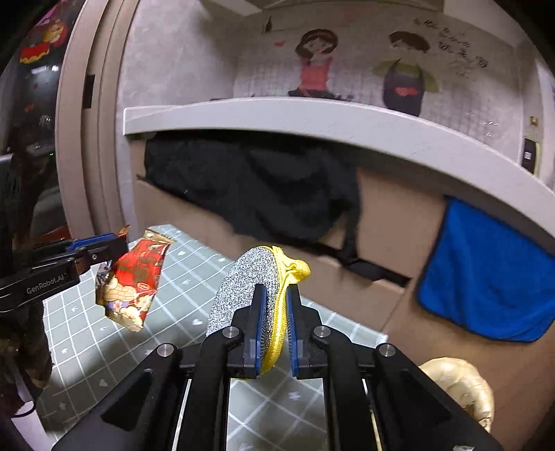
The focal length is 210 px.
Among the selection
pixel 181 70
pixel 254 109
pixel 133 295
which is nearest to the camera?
pixel 133 295

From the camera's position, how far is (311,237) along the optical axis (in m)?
0.330

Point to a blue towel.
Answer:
(485, 277)

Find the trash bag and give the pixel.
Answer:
[458,392]

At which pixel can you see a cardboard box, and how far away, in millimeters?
(381,222), 275 millimeters

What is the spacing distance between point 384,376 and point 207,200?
0.452 m

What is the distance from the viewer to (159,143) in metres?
0.501

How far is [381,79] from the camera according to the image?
0.585 metres

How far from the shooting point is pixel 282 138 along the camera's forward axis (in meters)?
0.311

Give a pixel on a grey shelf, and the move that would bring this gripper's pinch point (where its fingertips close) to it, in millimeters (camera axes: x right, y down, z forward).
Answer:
[312,121], offset (48, -189, 125)

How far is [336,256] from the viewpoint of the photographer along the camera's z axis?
34.0 cm

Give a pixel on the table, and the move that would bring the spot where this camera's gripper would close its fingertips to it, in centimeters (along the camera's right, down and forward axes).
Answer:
(194, 312), offset (-14.1, 9.7, 20.3)

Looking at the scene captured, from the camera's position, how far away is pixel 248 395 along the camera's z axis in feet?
0.714

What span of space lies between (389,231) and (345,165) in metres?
0.110

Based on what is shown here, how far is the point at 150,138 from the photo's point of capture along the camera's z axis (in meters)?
0.543

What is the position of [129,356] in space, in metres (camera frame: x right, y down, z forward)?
(-0.220, 0.182, 0.225)

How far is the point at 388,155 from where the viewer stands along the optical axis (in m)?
0.238

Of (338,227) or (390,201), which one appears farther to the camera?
(338,227)

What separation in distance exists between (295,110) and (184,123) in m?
0.272

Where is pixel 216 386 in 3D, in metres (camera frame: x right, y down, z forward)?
(-0.017, 0.043, 0.047)

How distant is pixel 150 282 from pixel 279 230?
0.797ft

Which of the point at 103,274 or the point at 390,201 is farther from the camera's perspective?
the point at 390,201
